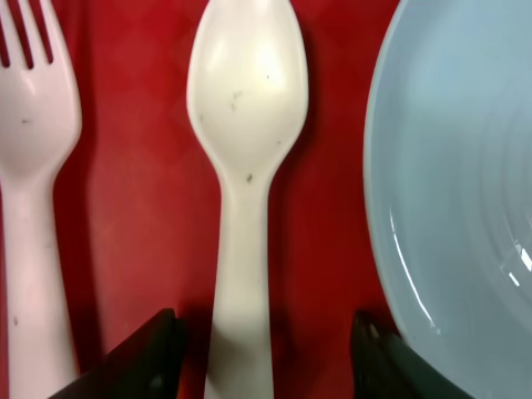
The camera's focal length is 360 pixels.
Question: Relative to the plate located at column 511, row 166, is steering to the right a move away from or toward it?
Answer: Toward.

Question: Poking the fork located at column 24, row 166 so it moves away from the image's vertical centre line: left or right side?
Answer: Right.

Question: Suppose I flip the picture like a mirror. Where does the fork located at column 24, row 166 land relative to the white spoon located at column 246, row 166: right or left?
Answer: Right.

Question: If the plate located at column 511, row 166 were pushed a little toward the left edge of the frame, would it get farther from the centre?
Answer: No.

